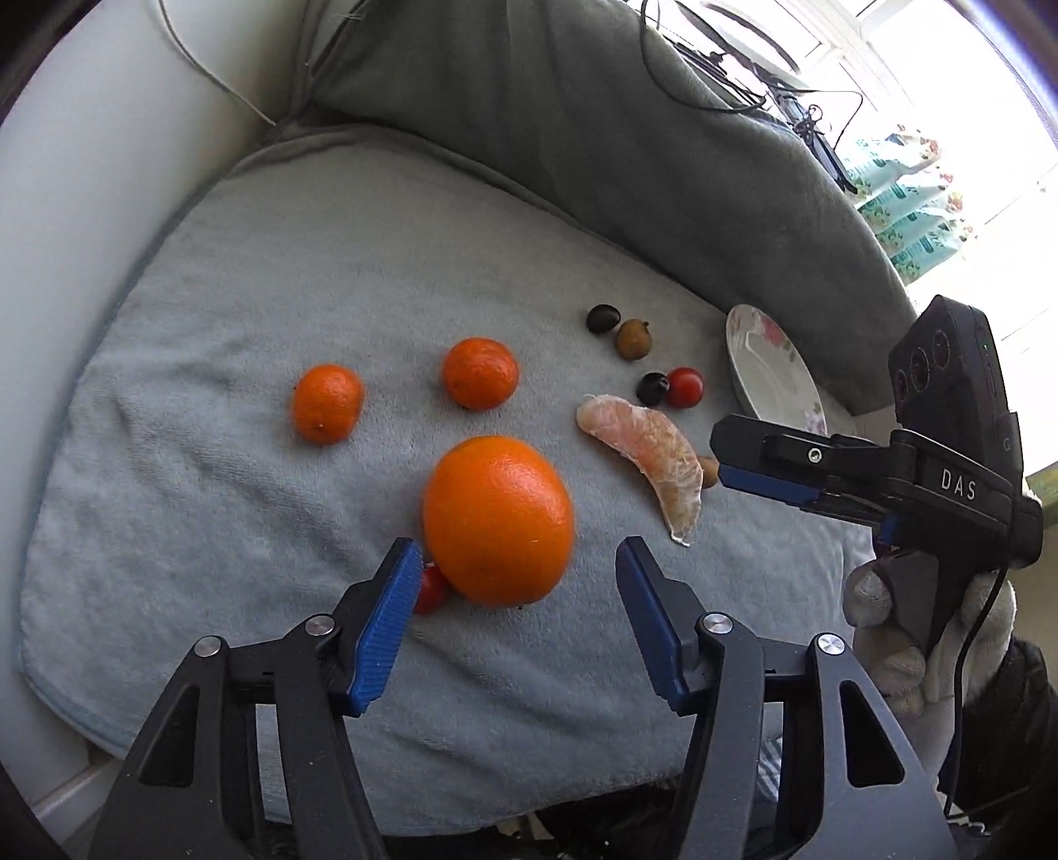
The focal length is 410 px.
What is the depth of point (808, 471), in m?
0.113
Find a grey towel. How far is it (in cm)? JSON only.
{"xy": [265, 278], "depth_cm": 19.3}
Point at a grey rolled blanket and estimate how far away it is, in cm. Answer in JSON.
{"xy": [627, 145], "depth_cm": 24.5}
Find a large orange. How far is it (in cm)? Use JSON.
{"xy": [497, 520], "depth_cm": 14.9}
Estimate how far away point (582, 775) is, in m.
0.164
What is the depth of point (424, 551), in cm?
18.1
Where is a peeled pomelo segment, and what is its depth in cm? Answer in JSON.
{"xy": [652, 458], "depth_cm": 24.3}
